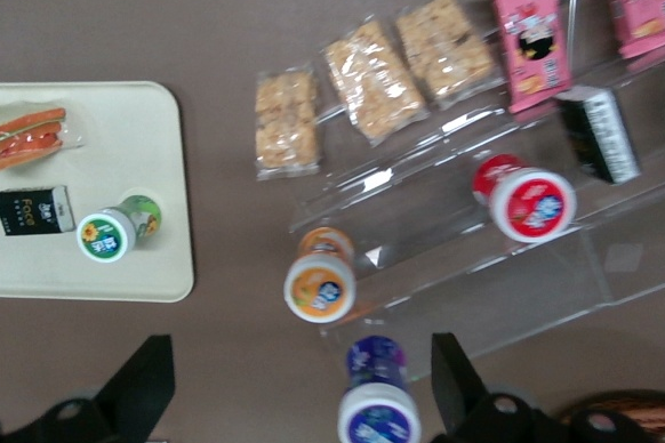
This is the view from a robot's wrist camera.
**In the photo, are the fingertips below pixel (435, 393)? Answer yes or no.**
No

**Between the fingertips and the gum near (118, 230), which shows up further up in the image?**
The gum near (118, 230)

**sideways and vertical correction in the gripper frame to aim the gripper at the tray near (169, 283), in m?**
Left: 0.195 m / down: 0.115 m

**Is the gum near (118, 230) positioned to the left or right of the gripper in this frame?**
Left

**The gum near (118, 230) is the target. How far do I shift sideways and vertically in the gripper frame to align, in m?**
Left: 0.209 m / down: 0.027 m

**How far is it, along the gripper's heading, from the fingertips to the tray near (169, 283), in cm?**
37.4 cm

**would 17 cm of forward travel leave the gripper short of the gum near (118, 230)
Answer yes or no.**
Yes

